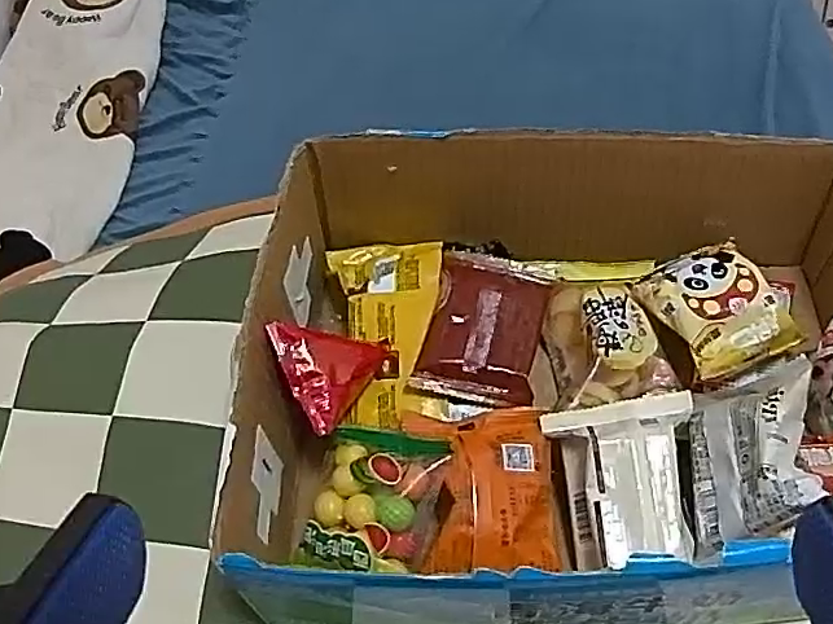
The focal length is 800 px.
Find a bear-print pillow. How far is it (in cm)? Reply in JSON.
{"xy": [5, 152], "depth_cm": 97.8}
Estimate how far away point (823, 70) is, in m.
1.102
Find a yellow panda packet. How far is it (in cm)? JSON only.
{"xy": [723, 313], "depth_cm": 39.2}
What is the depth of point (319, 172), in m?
0.416
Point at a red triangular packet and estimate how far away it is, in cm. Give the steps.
Position in the image: (324, 372)
Edges: (288, 321), (359, 399)
Apparent span = √((359 − 288)² + (399 − 321)²) = 105 px
True span ≈ 4.7 cm
Distance = focal length × true span / apparent span = 800 × 4.7 / 105 = 35.8 cm
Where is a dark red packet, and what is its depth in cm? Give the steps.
Position in the image: (485, 328)
Edges: (430, 321), (541, 342)
Apparent span = √((541 − 430)² + (342 − 321)²) = 113 px
True span ≈ 5.5 cm
Distance = focal length × true span / apparent span = 800 × 5.5 / 113 = 38.9 cm
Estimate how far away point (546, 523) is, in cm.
33.8
